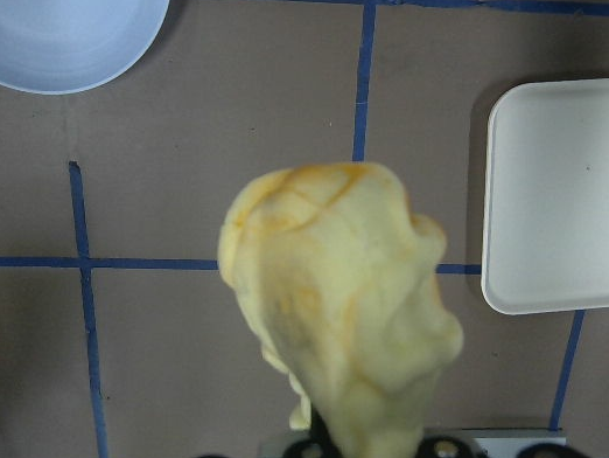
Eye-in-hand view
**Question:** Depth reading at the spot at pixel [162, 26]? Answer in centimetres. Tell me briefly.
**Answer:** 44 centimeters.

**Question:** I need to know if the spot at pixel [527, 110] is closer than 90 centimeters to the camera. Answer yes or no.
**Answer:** yes

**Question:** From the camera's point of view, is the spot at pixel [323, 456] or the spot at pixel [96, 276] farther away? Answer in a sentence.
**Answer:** The spot at pixel [96, 276], it's more distant.

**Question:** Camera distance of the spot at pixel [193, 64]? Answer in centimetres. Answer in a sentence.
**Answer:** I'd say 45 centimeters.

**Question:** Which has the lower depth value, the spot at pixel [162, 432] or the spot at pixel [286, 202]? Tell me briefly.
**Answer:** The spot at pixel [286, 202].

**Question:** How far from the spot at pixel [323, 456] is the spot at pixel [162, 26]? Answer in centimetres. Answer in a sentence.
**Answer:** I'd say 40 centimeters.

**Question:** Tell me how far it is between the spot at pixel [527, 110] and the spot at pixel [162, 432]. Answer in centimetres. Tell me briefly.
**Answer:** About 48 centimeters, straight-line.

